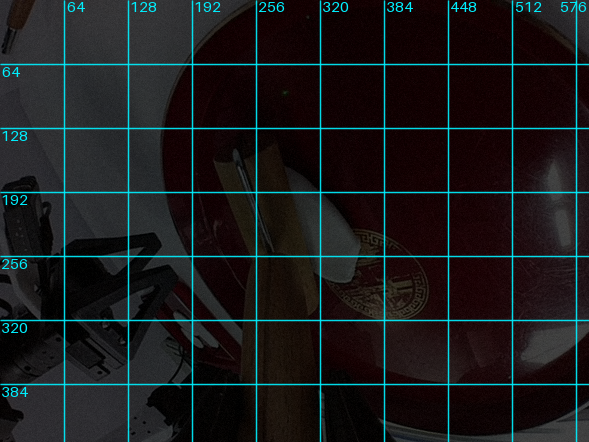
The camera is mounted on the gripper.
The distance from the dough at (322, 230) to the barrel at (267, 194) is 4 centimetres.
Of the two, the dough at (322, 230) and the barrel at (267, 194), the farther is the dough.
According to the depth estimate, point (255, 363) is 9 centimetres from the camera.
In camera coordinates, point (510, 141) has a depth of 9 centimetres.
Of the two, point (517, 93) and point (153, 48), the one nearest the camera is point (517, 93).
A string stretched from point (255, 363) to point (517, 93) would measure 12 centimetres.
